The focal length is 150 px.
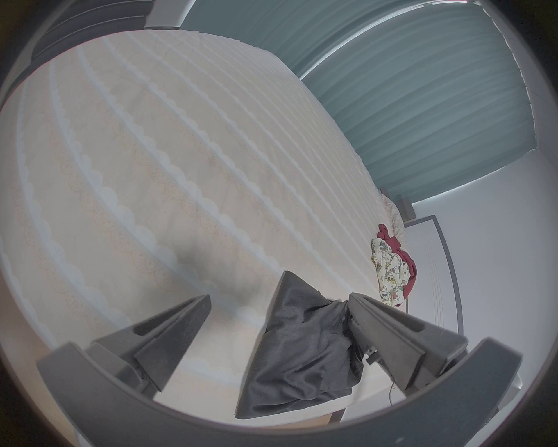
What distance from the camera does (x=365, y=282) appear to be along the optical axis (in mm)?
426

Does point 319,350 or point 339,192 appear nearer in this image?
point 319,350

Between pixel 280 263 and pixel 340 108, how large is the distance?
149.6 cm

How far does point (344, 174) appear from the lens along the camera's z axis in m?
0.60

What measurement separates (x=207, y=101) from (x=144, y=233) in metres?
0.26

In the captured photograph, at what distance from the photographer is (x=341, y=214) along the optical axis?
0.44 m

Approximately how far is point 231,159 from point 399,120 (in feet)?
5.19

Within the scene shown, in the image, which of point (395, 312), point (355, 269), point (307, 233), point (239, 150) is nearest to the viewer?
point (395, 312)

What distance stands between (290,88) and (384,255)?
86.3 centimetres

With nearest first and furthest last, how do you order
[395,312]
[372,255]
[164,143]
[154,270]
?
[395,312]
[154,270]
[164,143]
[372,255]

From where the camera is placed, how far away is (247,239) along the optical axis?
0.657 ft

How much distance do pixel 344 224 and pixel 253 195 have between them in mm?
309

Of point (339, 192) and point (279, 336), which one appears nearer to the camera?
point (279, 336)

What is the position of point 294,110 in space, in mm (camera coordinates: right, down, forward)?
(61, -420, 482)

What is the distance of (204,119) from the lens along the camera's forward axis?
20.6cm

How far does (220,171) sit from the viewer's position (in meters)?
0.20

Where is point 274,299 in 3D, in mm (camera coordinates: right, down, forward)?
(-5, 107, 198)

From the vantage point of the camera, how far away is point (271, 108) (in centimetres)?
36.8

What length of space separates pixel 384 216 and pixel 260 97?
1.11m

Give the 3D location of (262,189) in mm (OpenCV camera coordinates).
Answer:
(-27, -56, 247)

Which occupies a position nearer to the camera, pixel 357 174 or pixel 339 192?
pixel 339 192

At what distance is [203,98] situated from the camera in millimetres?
214

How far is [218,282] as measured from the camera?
0.514ft
